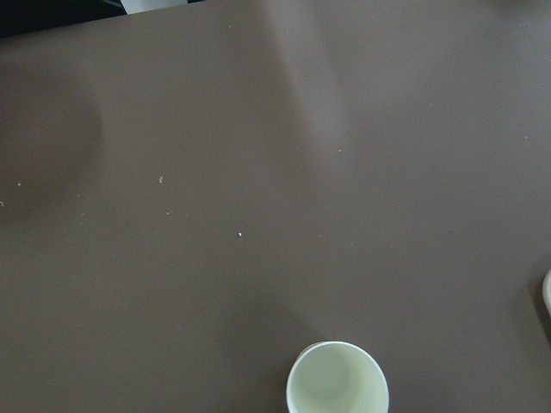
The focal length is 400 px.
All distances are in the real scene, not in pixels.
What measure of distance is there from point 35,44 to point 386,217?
1.404 ft

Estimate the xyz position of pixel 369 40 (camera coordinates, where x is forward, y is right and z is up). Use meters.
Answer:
(0.461, 0.108, 0.194)

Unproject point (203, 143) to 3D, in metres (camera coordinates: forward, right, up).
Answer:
(0.426, -0.077, 0.070)

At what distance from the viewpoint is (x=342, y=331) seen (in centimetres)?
39.1

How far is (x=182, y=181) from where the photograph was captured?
1.366 ft

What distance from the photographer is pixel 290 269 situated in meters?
0.40

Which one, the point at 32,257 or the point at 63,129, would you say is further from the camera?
the point at 63,129

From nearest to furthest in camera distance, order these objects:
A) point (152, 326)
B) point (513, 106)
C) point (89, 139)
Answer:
point (152, 326) < point (89, 139) < point (513, 106)

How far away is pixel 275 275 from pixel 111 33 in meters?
0.33

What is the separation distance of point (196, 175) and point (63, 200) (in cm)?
13.7

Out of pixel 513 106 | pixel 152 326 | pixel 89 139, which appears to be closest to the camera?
pixel 152 326

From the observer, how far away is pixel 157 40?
1.473ft

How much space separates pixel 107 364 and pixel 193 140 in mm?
236

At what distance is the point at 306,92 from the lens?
443mm

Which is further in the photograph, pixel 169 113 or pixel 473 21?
pixel 473 21

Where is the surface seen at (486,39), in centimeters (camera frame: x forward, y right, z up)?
(46.8, 24.7, 19.9)

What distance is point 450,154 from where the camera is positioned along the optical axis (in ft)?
1.43

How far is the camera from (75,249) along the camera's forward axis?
0.40 metres

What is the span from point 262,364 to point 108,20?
0.41 m

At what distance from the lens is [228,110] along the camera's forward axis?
0.43 meters

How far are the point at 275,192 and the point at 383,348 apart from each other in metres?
0.19

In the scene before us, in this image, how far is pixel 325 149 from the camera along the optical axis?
43.0 cm

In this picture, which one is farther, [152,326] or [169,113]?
[169,113]
